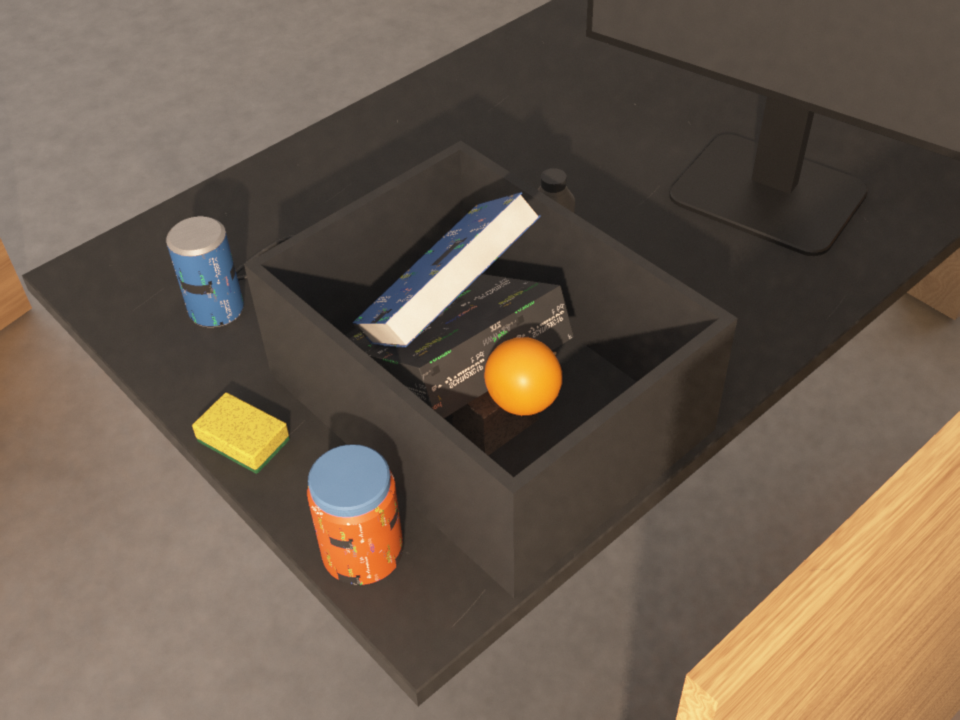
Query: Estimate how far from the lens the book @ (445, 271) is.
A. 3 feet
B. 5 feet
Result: A
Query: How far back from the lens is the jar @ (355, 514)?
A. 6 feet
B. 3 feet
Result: B
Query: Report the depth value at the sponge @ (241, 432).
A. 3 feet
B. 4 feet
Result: B
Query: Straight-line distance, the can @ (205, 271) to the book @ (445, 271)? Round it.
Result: 1 foot
